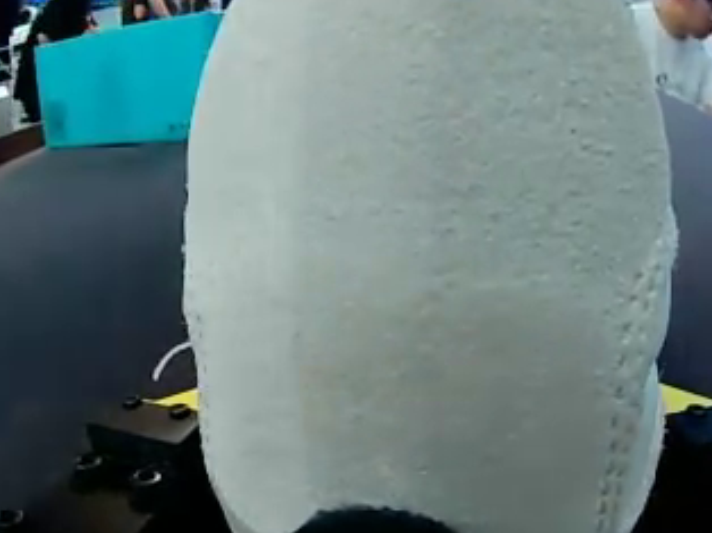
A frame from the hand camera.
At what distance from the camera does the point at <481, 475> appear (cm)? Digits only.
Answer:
4.7
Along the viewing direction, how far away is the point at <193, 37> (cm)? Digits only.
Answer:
44.1
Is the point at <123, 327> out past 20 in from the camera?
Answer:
Nope.
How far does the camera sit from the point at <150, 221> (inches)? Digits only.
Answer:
12.0
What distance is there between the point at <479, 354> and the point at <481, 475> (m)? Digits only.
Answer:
0.014
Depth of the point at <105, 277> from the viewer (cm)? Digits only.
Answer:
23.7
